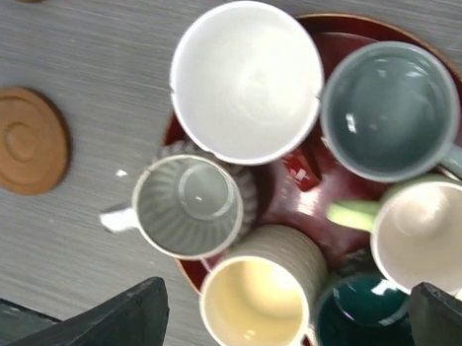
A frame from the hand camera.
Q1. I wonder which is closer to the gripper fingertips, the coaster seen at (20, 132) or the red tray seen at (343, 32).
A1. The red tray, it's closer.

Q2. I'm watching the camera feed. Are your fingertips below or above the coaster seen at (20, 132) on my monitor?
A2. In the image, the fingertips are below the coaster seen at (20, 132).

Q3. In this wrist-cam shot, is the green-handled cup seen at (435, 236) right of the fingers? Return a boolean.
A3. true

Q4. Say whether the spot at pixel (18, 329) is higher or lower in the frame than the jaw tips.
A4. In the frame, the spot at pixel (18, 329) appears lower than the jaw tips.

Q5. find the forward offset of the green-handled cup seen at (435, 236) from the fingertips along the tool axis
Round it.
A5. 14 centimetres in the pointing direction.

